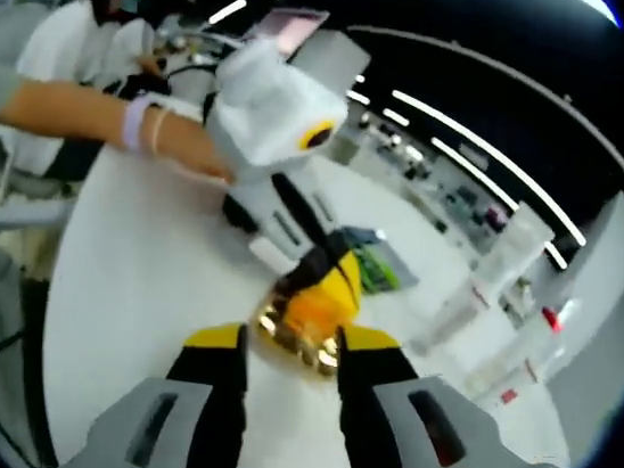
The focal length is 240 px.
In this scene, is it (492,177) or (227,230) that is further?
(492,177)

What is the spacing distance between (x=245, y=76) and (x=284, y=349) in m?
0.16

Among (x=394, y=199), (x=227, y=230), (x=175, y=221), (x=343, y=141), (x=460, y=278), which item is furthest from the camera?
(x=343, y=141)

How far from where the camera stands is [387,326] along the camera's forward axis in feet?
0.73

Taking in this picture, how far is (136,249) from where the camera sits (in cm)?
12.3

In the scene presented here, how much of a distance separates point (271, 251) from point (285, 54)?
72.4 cm

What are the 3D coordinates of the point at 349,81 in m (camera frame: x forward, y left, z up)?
(3.658, -0.707, 2.696)

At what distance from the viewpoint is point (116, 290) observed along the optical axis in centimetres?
9.6

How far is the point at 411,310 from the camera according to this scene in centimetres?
28.1

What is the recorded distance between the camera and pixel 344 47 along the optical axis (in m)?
3.31

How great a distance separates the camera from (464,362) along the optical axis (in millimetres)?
255

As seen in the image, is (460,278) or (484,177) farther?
(484,177)

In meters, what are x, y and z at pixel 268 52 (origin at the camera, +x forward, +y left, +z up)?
(0.100, 0.021, 0.095)

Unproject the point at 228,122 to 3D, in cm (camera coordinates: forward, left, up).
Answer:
(12.1, 4.7, 6.3)

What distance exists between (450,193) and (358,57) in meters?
3.10

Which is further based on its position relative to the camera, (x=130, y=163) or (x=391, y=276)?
(x=391, y=276)

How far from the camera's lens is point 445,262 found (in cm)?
62.6

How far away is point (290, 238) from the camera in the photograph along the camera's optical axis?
16.1 cm

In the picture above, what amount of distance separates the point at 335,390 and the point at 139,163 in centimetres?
25.5

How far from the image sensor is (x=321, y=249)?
175 mm

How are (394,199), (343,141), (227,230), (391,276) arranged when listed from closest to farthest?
(227,230)
(391,276)
(394,199)
(343,141)

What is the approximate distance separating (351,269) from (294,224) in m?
0.06

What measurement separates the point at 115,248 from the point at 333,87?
4.41m
